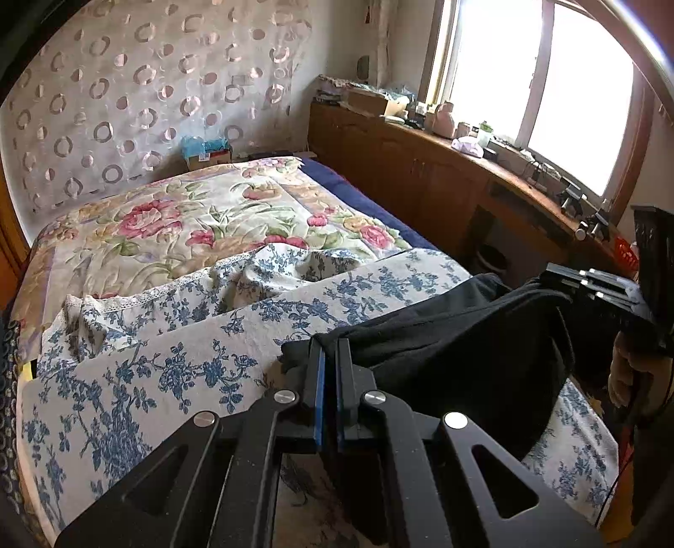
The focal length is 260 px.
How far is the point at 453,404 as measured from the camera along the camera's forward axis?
15.0 centimetres

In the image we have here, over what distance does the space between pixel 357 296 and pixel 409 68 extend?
191.1 cm

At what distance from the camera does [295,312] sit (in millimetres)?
228

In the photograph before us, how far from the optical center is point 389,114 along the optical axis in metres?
1.294

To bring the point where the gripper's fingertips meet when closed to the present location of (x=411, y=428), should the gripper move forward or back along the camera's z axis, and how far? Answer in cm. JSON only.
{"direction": "back", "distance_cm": 7.0}

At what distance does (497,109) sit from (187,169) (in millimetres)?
2030

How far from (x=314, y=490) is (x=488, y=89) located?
1901 mm

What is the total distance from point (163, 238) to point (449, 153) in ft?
4.136

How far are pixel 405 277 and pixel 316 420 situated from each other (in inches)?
9.17

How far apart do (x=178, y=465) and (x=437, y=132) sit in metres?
1.674

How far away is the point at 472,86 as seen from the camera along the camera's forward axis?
1.117 meters

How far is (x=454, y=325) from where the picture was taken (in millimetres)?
184

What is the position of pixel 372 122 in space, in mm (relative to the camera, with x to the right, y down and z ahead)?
(256, -976, 1340)

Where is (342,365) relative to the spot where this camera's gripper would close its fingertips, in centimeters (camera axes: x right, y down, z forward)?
(0.5, -0.5, -3.7)

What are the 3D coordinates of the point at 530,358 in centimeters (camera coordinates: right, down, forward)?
(13.9, 5.1, 13.5)

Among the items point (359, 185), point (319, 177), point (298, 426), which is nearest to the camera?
point (298, 426)

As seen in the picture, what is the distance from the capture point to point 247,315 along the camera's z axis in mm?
218

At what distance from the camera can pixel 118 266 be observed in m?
0.547

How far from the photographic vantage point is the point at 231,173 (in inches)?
39.43

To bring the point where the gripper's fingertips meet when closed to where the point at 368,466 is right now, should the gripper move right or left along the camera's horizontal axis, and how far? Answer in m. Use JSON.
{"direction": "right", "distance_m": 0.024}

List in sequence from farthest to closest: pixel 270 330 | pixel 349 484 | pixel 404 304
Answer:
pixel 404 304 → pixel 270 330 → pixel 349 484

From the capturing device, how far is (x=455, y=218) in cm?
119.5

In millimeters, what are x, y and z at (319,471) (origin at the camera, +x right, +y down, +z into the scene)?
(-6, 121, 139)

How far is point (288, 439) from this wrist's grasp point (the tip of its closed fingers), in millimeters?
69

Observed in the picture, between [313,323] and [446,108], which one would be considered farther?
[446,108]

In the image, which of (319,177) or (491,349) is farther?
(319,177)

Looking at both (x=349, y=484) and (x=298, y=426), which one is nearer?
(x=298, y=426)
